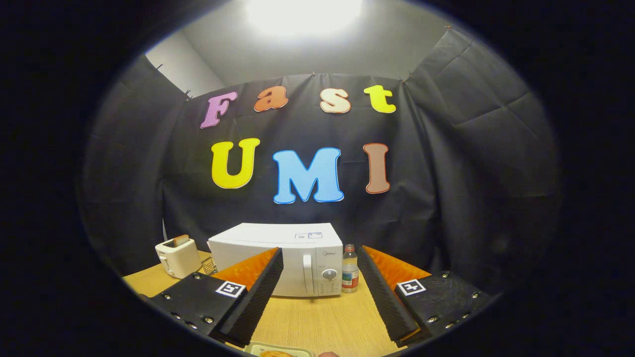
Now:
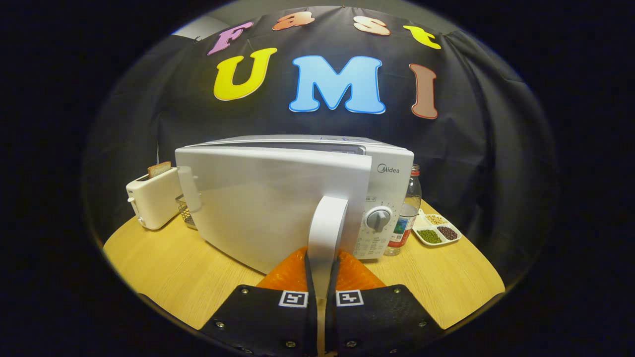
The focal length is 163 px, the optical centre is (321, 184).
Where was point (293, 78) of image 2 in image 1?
[274, 173]
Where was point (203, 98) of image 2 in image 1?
[202, 179]
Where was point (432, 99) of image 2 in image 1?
[384, 173]
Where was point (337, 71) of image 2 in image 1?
[307, 167]
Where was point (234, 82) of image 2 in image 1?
[228, 171]
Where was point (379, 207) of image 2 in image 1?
[328, 269]
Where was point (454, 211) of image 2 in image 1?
[414, 255]
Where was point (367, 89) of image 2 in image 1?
[330, 180]
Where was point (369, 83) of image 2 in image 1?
[331, 175]
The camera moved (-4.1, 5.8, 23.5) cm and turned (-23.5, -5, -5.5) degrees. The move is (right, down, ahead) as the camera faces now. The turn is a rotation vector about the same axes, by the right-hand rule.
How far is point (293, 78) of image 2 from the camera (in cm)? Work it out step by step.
Match in image 1: (274, 173)
Lens distortion: too large to triangulate
Depth by eye: about 47.9 cm
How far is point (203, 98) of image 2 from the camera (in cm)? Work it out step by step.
Match in image 1: (202, 179)
Lens distortion: too large to triangulate
Depth by eye: about 49.4 cm
